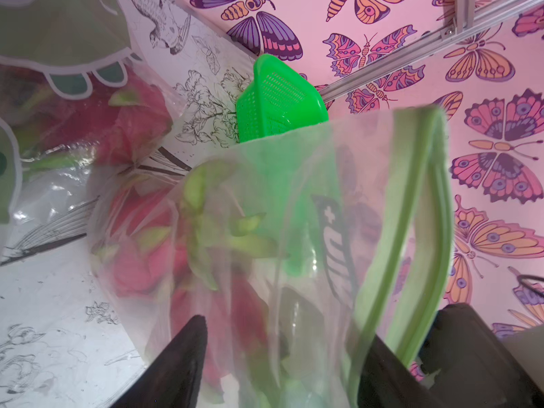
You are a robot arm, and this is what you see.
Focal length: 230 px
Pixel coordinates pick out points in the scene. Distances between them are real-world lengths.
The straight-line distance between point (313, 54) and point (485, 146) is 47 centimeters.
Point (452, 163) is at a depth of 56 centimeters.
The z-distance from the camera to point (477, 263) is 53 centimeters.
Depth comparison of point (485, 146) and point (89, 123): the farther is point (485, 146).
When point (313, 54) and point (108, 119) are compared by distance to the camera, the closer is point (108, 119).
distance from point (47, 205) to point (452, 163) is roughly 75 centimeters
